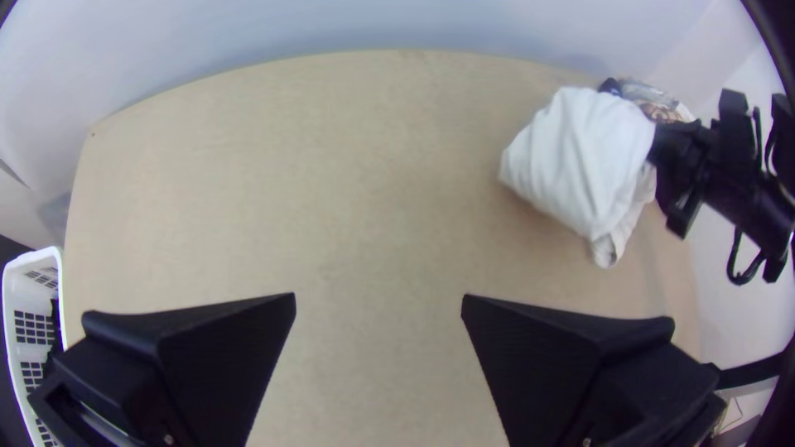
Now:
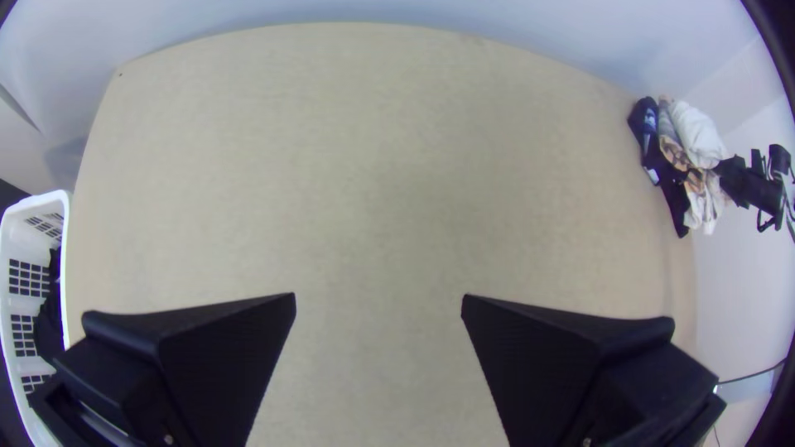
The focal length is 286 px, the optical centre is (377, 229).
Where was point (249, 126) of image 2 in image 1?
[202, 176]
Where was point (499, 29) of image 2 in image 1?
[441, 36]
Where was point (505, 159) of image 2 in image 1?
[449, 171]
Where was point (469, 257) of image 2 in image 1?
[416, 277]
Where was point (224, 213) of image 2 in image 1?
[187, 259]
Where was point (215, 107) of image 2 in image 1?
[172, 161]
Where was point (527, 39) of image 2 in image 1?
[474, 40]
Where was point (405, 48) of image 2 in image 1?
[341, 75]
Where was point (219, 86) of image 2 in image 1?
[174, 140]
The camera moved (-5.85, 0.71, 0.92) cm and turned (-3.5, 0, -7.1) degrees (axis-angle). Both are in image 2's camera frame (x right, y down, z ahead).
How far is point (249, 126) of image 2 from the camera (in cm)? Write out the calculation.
Match in image 1: (202, 176)
Lens distortion: too large to triangulate
Estimated depth: about 27.6 cm
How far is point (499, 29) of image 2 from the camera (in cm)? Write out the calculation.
Match in image 1: (441, 36)
Lens distortion: too large to triangulate
Estimated depth: about 36.9 cm
